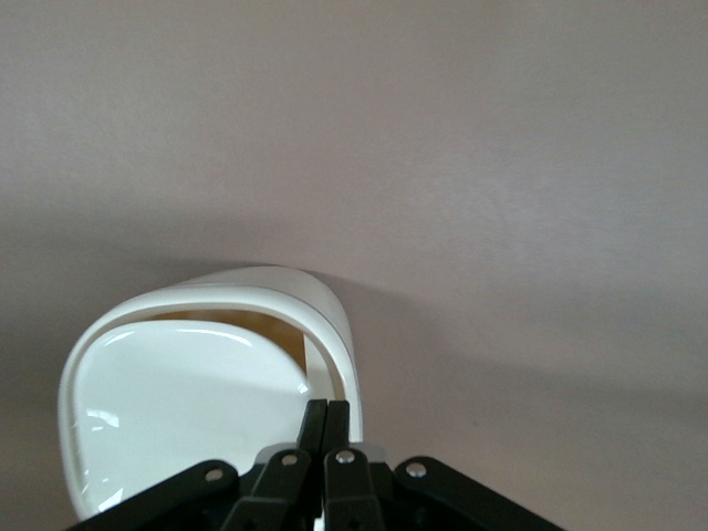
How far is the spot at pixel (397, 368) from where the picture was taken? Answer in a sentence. The spot at pixel (397, 368) has a depth from the camera of 319 mm.
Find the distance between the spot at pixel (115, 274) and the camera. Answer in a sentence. Looking through the camera, the spot at pixel (115, 274) is about 307 mm away.
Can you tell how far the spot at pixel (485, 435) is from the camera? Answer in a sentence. From the viewpoint of this photo, the spot at pixel (485, 435) is 327 mm away.
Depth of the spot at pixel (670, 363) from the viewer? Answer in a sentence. The camera is separated from the spot at pixel (670, 363) by 321 mm.
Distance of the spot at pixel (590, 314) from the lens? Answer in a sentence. The depth at the spot at pixel (590, 314) is 315 mm.
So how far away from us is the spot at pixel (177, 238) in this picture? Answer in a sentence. The estimated depth of the spot at pixel (177, 238) from the camera is 304 mm.
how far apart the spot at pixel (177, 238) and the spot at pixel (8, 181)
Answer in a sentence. Measured point to point, the spot at pixel (177, 238) and the spot at pixel (8, 181) are 124 mm apart.
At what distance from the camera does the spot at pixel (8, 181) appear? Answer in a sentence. From the viewpoint of this photo, the spot at pixel (8, 181) is 297 mm away.
